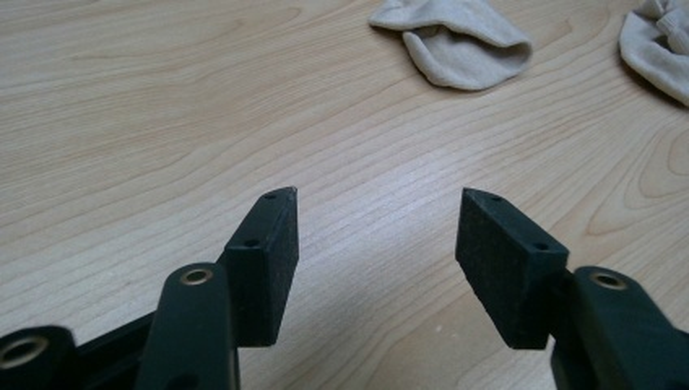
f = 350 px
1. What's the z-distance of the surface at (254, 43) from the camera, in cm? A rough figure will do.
22 cm
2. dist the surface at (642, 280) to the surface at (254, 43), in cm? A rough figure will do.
24 cm
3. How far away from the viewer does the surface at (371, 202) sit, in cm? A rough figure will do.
16 cm
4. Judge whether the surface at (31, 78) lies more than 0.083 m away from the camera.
Yes
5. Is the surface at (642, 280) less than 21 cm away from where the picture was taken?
Yes
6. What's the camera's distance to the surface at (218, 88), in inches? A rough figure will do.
8 in
